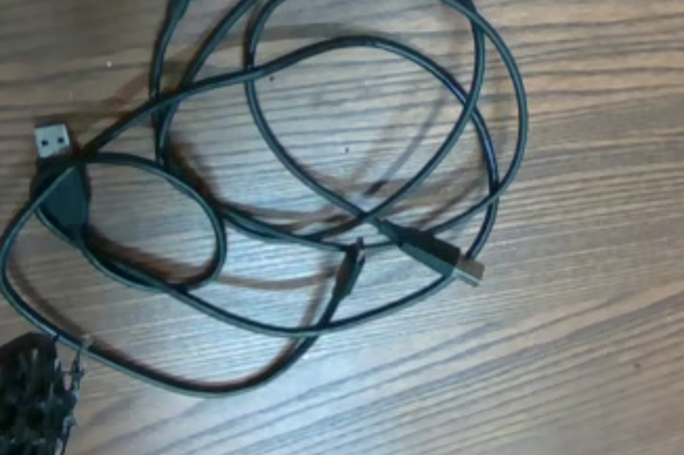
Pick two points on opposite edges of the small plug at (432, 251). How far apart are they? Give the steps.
True span ≈ 5.0 cm
Opposite edges: (376, 224), (481, 276)
Span in pixels = √((481 − 376)² + (276 − 224)²) = 117 px
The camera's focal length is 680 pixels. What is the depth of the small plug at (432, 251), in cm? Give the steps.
Depth = focal length × true span ÷ span in pixels = 680 × 5.0 ÷ 117 = 29.1 cm
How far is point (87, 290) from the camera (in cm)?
29.4
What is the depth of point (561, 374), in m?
0.376
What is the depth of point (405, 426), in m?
0.364
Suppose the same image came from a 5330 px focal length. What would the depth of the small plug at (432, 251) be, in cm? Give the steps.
Depth = focal length × true span ÷ span in pixels = 5330 × 5.0 ÷ 117 = 227.8 cm
